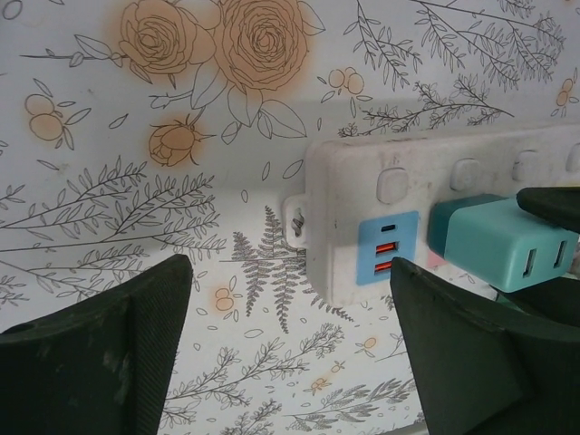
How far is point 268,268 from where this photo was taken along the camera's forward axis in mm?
185

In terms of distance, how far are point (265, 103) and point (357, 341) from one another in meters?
0.158

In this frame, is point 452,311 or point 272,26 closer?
point 452,311

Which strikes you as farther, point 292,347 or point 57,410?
point 292,347

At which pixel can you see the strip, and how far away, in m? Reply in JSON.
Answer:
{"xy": [408, 181], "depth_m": 0.160}

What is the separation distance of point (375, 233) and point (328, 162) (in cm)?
4.2

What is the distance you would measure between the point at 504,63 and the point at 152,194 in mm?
199

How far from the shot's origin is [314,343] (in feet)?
0.703

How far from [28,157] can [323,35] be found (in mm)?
128

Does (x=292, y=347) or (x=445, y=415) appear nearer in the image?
(x=445, y=415)

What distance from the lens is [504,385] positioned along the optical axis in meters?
0.068

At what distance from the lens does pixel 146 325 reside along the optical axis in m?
0.103

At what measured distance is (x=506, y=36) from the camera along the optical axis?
190mm

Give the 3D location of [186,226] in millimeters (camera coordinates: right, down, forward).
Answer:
(-46, 4, 162)

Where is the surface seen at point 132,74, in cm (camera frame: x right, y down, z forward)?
(-5.9, -5.5, 13.4)

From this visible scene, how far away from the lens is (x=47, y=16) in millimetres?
120

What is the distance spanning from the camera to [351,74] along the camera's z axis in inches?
6.53

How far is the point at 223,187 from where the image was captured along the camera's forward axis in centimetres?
16.2
